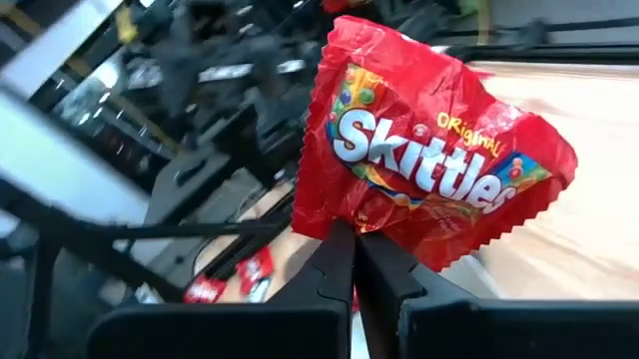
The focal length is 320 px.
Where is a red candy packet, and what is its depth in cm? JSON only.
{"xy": [435, 165], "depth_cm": 8.9}
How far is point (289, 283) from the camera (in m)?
0.07
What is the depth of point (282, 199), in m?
0.66
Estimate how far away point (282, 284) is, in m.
0.51
